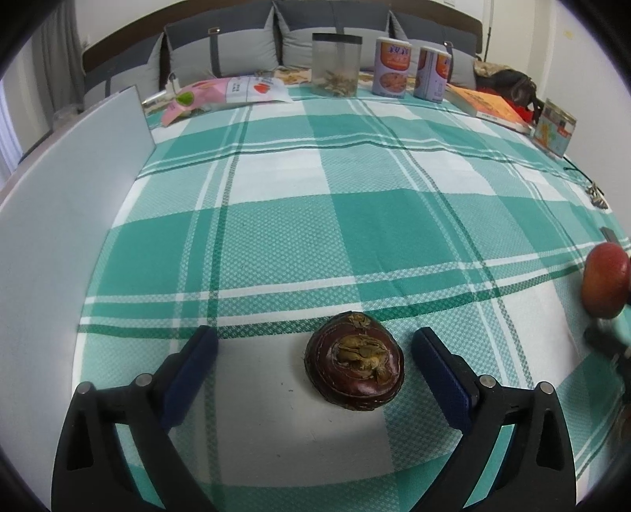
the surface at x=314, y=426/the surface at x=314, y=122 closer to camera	The surface at x=314, y=426
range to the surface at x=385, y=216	16.0cm
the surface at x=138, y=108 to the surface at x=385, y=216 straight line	30.4cm
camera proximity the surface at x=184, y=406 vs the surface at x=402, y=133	The surface at x=184, y=406
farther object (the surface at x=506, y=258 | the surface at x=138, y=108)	The surface at x=138, y=108
